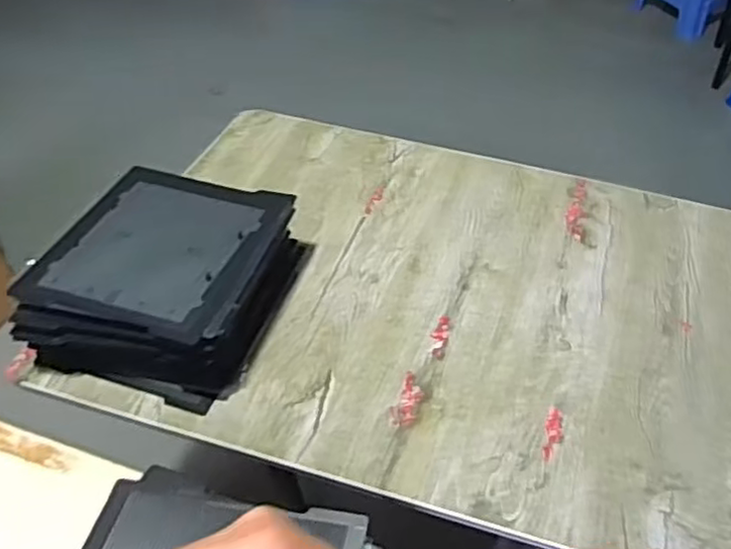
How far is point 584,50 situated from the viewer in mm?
2570

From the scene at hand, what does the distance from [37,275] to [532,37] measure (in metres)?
2.384

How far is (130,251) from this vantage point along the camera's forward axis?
83.8cm

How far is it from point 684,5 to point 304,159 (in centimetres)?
208.1

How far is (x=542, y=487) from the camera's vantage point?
0.721m

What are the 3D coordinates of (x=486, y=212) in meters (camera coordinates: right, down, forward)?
(0.187, -0.095, 0.984)

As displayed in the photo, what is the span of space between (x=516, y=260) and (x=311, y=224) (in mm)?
306

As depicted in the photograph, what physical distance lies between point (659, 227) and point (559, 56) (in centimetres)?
195.7

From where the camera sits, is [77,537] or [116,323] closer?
[77,537]

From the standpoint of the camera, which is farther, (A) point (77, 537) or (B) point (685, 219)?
(B) point (685, 219)

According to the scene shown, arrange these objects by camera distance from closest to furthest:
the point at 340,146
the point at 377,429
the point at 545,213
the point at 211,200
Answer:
the point at 377,429 → the point at 211,200 → the point at 545,213 → the point at 340,146

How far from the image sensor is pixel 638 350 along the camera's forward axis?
2.670 ft

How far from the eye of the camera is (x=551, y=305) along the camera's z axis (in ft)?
2.851

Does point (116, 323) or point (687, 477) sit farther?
point (116, 323)

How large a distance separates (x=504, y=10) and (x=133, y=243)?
2.308 metres

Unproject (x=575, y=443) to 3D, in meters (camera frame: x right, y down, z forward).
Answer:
(0.243, 0.193, 0.748)

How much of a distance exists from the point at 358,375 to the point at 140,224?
1.055ft

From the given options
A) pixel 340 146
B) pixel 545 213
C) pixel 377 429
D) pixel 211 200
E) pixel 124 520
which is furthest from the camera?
pixel 340 146

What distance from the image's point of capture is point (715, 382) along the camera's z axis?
769mm

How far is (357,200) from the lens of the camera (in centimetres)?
102.2

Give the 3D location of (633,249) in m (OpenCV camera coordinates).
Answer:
(0.398, -0.036, 0.920)

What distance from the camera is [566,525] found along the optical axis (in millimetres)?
692

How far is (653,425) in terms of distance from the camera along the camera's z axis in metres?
0.748
